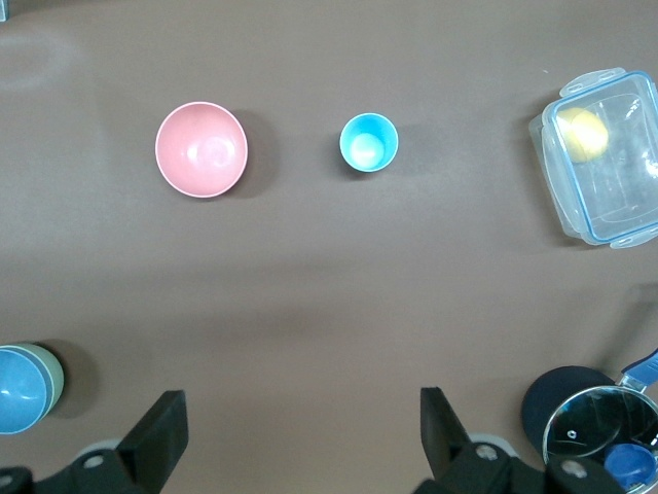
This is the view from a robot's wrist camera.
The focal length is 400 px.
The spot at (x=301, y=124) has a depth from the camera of 61 cm.
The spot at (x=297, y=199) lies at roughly 62 cm from the camera.
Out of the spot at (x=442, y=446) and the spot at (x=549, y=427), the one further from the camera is the spot at (x=549, y=427).
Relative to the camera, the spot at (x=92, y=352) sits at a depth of 67 cm.
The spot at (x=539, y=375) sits 63 cm from the camera.
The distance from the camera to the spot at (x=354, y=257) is 62 cm.
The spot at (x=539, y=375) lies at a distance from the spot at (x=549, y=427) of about 9 cm.
